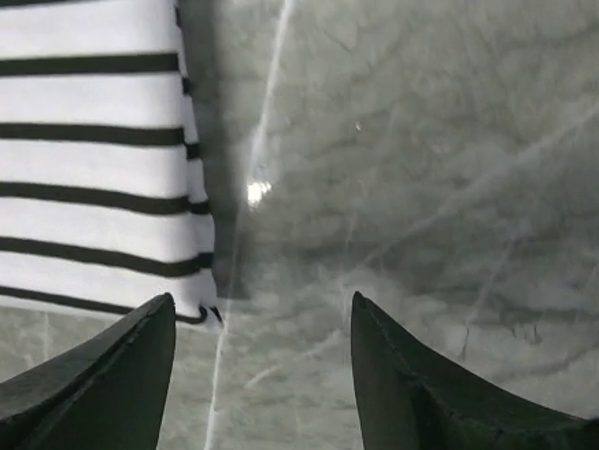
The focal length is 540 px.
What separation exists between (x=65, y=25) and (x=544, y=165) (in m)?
0.13

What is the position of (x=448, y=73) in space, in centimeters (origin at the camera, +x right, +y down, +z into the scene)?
(3.7, -3.7, 13.5)

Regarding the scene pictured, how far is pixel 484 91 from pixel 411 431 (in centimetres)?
8.9

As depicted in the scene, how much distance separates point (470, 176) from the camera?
0.14m

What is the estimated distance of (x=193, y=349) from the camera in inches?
7.71

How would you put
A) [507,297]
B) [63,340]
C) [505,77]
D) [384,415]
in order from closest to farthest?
[384,415]
[505,77]
[507,297]
[63,340]

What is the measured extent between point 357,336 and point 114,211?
0.08 metres

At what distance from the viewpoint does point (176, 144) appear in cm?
14.6

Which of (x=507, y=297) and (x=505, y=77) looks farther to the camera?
(x=507, y=297)

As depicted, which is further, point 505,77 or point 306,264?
point 306,264

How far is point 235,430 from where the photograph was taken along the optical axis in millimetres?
206

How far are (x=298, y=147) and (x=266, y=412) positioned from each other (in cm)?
10.2

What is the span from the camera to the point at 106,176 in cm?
15.5

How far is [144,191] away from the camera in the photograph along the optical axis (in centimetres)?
15.1

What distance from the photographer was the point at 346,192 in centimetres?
15.5

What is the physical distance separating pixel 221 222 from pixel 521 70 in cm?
9.5

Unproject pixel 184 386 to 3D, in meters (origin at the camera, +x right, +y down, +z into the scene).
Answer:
(-0.045, 0.062, 0.205)

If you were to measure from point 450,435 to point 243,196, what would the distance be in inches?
4.51

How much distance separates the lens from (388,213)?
15.3 centimetres

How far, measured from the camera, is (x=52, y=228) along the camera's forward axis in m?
0.17

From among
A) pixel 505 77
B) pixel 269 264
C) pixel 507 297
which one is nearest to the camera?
pixel 505 77

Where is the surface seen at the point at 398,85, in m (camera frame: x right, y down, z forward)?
(0.025, -0.035, 0.139)

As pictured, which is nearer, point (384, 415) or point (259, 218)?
point (384, 415)
